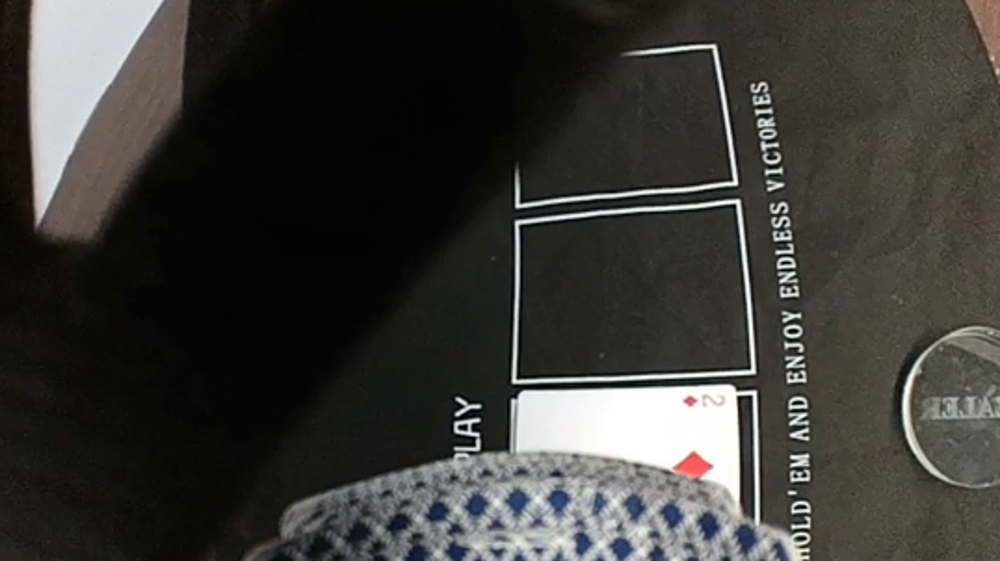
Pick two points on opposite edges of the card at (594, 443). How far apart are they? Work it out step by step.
Real span ≈ 8.6 cm
Opposite edges: (513, 443), (738, 443)
Span in pixels = 738 − 513 = 225 px
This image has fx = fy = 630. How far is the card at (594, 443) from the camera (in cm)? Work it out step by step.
Distance from the camera = focal length × real span ÷ span in pixels = 630 × 8.6 ÷ 225 = 24.1 cm
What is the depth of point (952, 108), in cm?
21.4
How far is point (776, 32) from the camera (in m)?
0.24
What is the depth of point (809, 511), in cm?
20.6
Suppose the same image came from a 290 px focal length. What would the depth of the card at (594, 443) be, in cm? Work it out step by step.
Distance from the camera = focal length × real span ÷ span in pixels = 290 × 8.6 ÷ 225 = 11.1 cm
